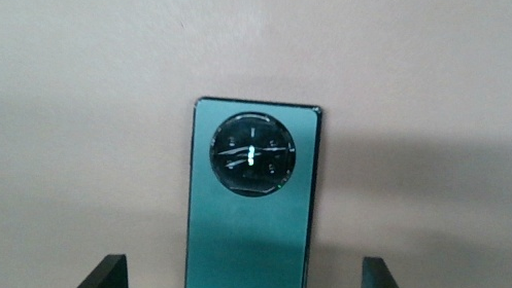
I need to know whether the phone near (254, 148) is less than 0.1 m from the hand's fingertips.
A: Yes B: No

A

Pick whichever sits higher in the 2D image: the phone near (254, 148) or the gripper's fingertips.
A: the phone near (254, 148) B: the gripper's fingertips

A

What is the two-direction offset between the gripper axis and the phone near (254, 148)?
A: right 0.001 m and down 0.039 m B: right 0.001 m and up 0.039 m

B

